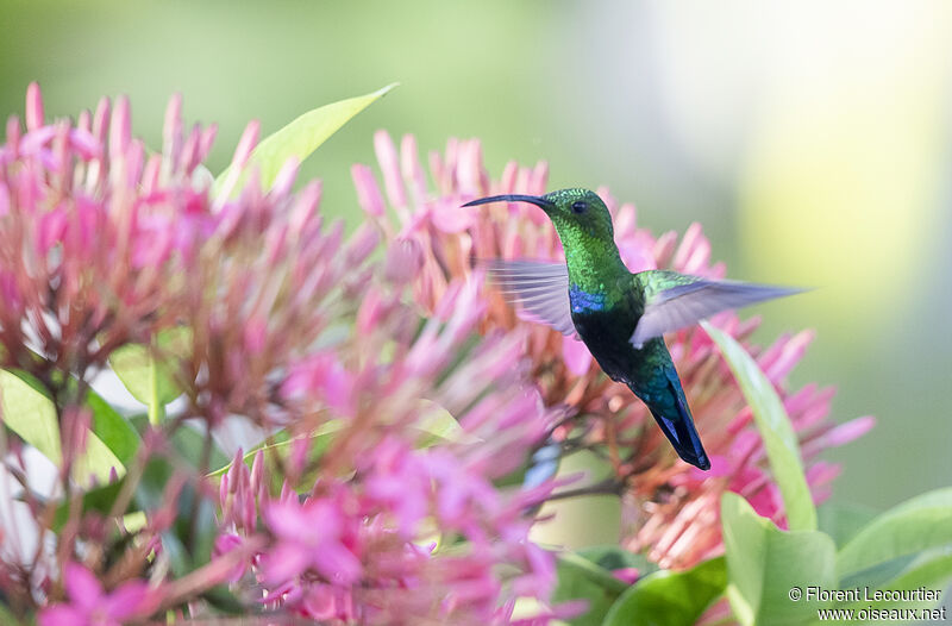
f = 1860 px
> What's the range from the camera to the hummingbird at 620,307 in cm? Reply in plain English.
The depth of the hummingbird at 620,307 is 53.9 centimetres.
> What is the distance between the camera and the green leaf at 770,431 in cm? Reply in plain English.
The distance between the lens and the green leaf at 770,431 is 53.2 centimetres.
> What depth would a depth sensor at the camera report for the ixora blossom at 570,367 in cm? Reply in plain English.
Relative to the camera, the ixora blossom at 570,367 sits at a depth of 55.2 centimetres.
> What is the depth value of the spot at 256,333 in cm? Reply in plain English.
Relative to the camera, the spot at 256,333 sits at a depth of 44.8 centimetres.
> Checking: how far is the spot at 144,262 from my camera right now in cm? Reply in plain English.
Measured from the camera, the spot at 144,262 is 46.5 centimetres away.
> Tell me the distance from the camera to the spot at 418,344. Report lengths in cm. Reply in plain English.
Along the camera's viewing axis, the spot at 418,344 is 45.8 centimetres out.
